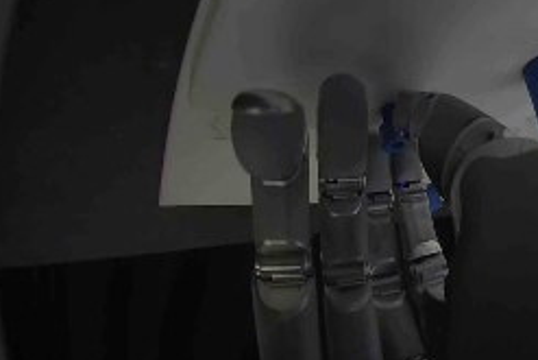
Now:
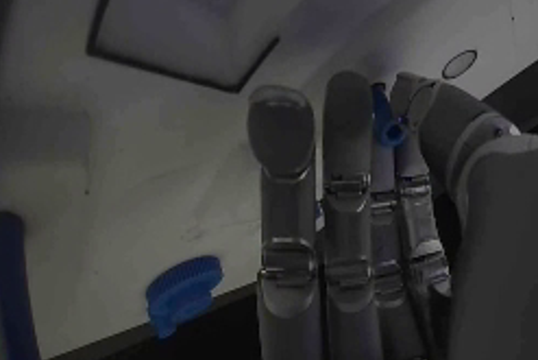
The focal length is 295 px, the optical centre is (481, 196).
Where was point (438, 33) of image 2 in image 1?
out of view
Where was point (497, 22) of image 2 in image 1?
out of view
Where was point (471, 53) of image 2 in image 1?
out of view
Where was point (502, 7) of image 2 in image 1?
out of view
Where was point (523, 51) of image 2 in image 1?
out of view
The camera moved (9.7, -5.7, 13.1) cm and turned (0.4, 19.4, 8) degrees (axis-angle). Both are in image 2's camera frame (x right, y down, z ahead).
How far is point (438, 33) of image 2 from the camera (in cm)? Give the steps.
Same point in image 1: out of view, so can't triangulate
Estimated depth ≈ 12.1 cm
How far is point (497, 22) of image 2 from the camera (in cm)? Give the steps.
Same point in image 1: out of view, so can't triangulate
Estimated depth ≈ 14.4 cm
